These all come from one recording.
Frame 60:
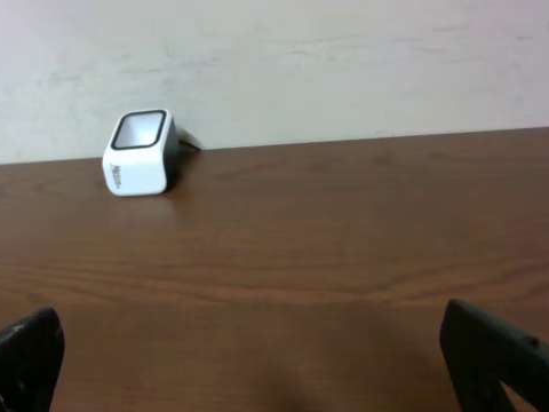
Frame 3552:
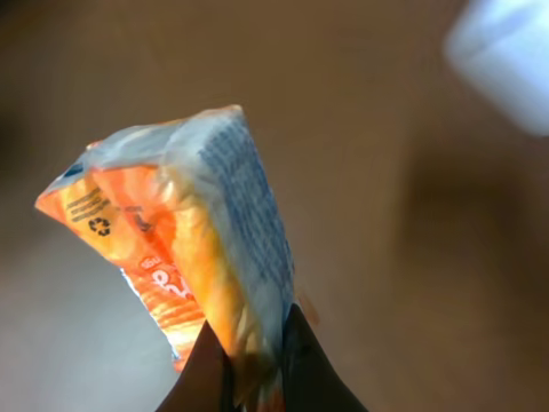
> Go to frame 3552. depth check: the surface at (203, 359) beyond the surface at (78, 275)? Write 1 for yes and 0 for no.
0
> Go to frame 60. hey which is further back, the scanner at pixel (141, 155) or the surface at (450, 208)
the scanner at pixel (141, 155)
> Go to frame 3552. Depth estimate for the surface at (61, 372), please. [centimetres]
26.4 cm
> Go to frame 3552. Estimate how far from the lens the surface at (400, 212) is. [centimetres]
24.0 cm
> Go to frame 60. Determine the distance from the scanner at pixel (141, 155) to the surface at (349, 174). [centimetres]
27.3 cm
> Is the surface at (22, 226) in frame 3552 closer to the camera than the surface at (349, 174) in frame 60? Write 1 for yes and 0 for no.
1
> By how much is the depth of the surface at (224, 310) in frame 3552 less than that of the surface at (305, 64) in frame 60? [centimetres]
45.9 cm
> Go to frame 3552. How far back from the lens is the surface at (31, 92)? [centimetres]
30.5 cm
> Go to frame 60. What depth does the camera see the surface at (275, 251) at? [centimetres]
37.2 cm
